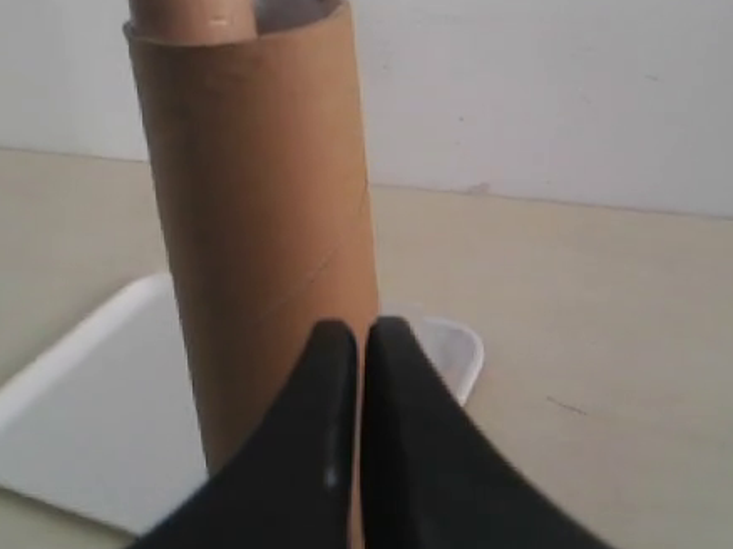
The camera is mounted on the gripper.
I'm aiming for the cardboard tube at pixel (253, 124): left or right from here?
Left, that's it.

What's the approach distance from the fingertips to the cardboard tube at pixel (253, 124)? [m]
0.056m forward.

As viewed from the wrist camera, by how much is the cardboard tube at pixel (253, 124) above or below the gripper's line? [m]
You need 0.020m up.

